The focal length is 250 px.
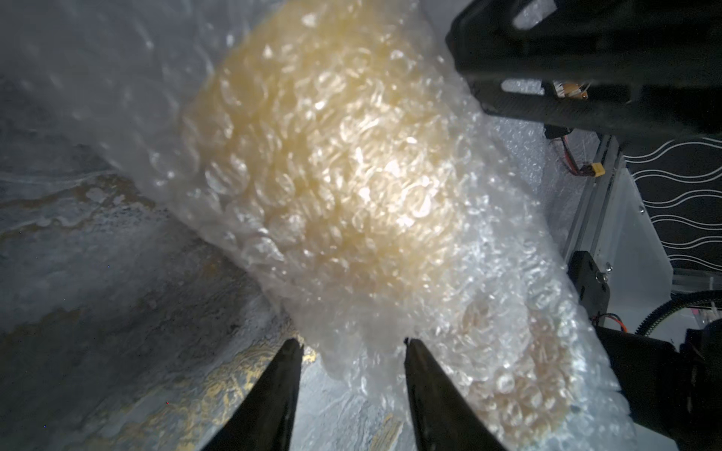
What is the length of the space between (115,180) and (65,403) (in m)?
0.08

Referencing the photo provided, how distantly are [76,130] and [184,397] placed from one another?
10.9 centimetres

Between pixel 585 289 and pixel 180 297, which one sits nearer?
pixel 180 297

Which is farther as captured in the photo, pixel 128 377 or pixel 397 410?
pixel 397 410

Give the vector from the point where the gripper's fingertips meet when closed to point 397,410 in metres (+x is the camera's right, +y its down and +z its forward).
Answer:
(0.024, 0.057, 0.053)

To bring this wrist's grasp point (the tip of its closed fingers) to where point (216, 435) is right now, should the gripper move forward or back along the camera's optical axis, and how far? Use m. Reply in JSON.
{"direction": "back", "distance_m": 0.038}

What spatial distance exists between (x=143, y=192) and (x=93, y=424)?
8.3 centimetres

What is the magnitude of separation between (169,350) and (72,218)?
0.198ft

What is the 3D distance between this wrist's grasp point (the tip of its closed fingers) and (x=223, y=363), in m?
0.06

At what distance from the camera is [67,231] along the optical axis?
9.4cm

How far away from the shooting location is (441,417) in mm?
62

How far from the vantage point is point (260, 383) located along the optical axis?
0.239 feet

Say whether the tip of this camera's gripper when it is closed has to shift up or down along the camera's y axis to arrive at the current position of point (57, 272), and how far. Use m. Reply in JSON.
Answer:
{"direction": "up", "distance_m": 0.031}

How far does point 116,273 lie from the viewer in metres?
0.10

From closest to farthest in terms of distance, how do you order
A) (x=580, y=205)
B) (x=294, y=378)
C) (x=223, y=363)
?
(x=294, y=378) < (x=223, y=363) < (x=580, y=205)

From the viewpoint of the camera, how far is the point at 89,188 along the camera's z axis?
9.8cm

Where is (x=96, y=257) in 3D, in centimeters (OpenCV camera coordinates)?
(-10.0, 1.5, 9.7)

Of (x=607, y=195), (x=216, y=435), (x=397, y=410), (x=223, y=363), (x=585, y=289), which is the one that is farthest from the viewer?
(x=607, y=195)

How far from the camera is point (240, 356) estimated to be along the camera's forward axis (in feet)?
0.39

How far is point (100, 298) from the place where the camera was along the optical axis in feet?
0.32

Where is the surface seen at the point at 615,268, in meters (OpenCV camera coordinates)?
(0.329, 0.063, 0.319)

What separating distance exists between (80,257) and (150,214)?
2.6cm

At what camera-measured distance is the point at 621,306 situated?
32.0 cm

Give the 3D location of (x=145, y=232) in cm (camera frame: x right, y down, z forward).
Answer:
(-8.7, 0.7, 10.5)

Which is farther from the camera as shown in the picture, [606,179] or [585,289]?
[606,179]

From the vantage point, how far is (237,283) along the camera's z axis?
0.12 meters

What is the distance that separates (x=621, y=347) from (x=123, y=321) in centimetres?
32.0
